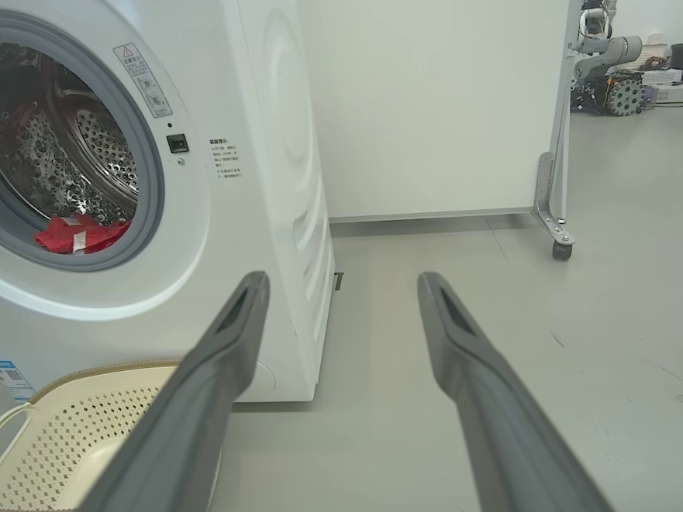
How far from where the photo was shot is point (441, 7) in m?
0.82

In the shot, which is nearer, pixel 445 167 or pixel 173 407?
pixel 173 407

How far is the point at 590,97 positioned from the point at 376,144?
1.99 meters

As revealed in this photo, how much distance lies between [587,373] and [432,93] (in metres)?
0.66

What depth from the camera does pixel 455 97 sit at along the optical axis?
2.949 ft

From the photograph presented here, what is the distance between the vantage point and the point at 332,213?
40.93 inches

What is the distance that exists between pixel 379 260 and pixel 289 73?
0.54 m

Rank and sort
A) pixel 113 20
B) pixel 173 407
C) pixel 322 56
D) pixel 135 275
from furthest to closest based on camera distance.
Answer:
pixel 322 56 → pixel 135 275 → pixel 113 20 → pixel 173 407

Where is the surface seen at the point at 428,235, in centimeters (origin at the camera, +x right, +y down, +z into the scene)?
(23.6, -5.9, 109.2)

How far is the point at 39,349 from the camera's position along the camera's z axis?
0.53 meters

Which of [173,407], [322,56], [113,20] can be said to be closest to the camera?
[173,407]

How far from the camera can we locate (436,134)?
0.94 meters

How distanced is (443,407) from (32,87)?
798 mm

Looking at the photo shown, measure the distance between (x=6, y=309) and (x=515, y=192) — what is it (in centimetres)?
106.3

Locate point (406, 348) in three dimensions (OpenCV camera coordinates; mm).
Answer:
(113, 169, 692)

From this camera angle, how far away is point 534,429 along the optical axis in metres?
0.07

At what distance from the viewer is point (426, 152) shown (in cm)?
95.8

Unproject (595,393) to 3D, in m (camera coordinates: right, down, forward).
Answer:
(0.379, 0.207, 0.569)

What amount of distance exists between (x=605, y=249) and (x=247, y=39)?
36.59 inches

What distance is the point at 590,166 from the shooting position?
58.24 inches

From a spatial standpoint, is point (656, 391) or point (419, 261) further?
point (419, 261)

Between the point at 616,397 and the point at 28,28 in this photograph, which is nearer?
the point at 28,28

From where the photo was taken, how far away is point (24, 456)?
0.44 meters
